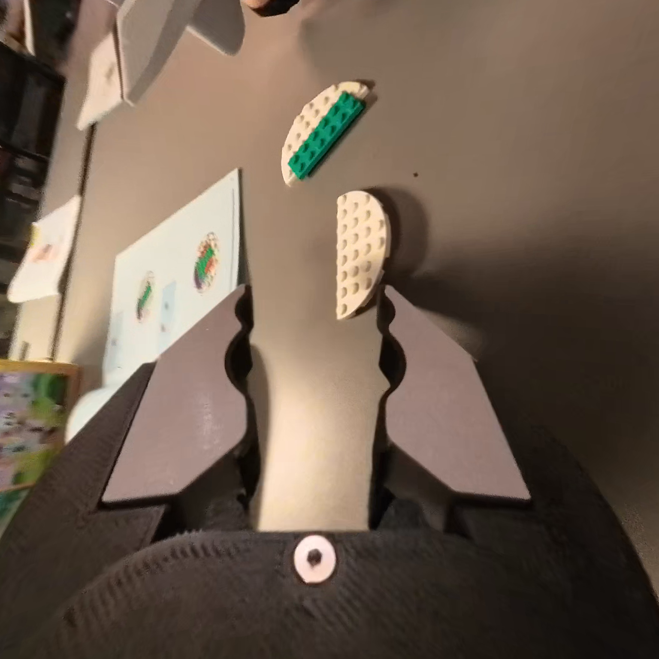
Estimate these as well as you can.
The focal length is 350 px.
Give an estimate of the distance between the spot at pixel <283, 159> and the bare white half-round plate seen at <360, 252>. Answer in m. 0.091
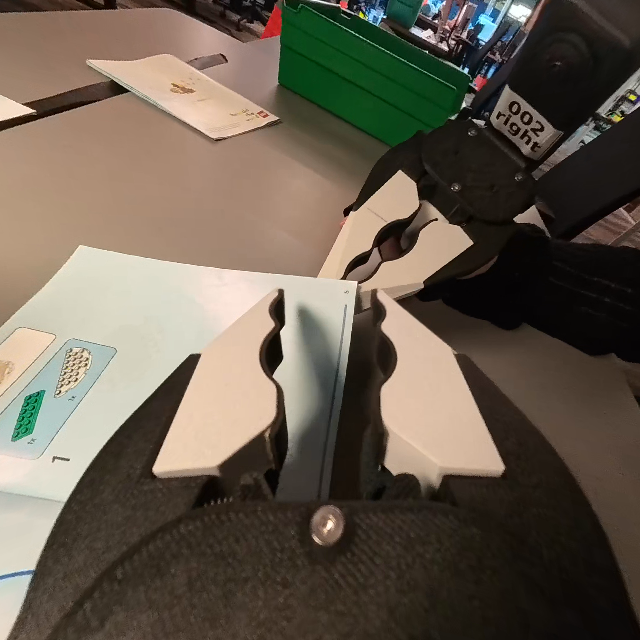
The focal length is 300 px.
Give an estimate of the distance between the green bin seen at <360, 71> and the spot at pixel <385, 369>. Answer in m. 0.498
